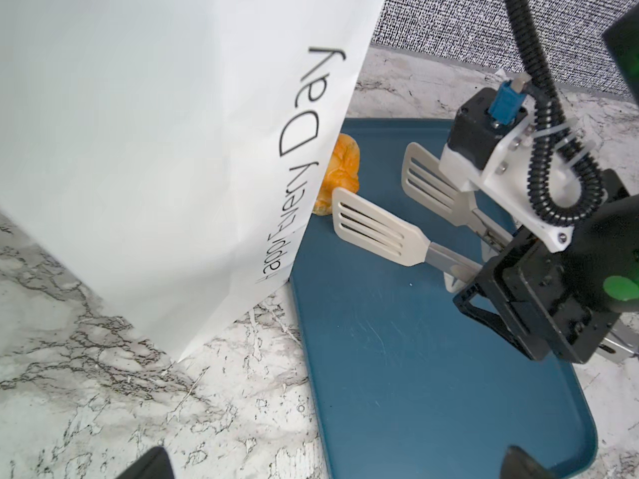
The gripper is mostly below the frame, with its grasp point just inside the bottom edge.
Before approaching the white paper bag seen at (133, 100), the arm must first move 4.1 centimeters left and 8.7 centimeters up.
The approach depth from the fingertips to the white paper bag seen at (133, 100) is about 1.7 centimeters.
